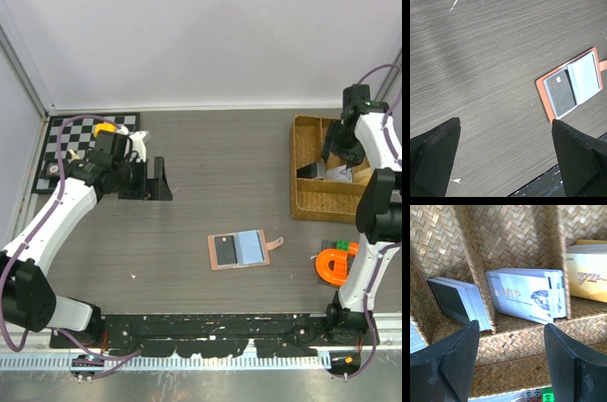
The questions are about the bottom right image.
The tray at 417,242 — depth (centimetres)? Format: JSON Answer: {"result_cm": 21.4}
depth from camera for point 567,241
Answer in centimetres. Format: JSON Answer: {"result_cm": 21.4}
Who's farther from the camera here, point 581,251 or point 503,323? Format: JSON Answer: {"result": "point 503,323"}
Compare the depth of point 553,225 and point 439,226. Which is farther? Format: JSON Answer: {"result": "point 439,226"}
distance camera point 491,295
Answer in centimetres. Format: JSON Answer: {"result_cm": 23.3}
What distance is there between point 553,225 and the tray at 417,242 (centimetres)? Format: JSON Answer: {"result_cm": 15.7}
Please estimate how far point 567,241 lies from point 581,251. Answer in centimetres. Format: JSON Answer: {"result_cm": 2.9}
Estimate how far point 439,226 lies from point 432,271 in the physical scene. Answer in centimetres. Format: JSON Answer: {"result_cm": 5.7}
